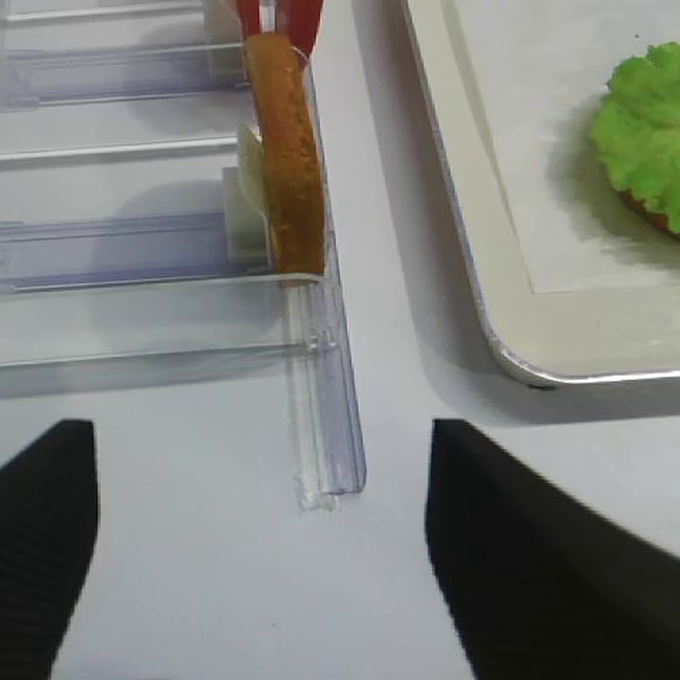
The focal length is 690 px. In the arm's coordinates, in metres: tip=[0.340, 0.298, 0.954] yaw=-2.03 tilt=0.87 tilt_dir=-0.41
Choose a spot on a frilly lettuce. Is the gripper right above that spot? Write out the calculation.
Frilly lettuce: pixel (662, 122)
Spot straight below the gripper: (283, 584)
Error right in the picture ≈ 0.170 m
Error up in the picture ≈ 0.181 m
Picture right, in the arm's axes = (cos(yaw), sin(yaw)) = (cos(-2.03), sin(-2.03)) = (-0.443, -0.896)
Picture up, in the arm's axes = (-sin(yaw), cos(yaw)) = (0.896, -0.443)
Move = error right · picture right + error up · picture up = 0.170 · (-0.443, -0.896) + 0.181 · (0.896, -0.443) = (0.087, -0.233) m
New position = tip + move = (0.340, 0.298) + (0.087, -0.233) = (0.427, 0.065) m
Distance to move = √(0.087² + (-0.233)²) = 0.249 m
Lined up (within 0.02 m)? 0.249 ≥ 0.02, so no
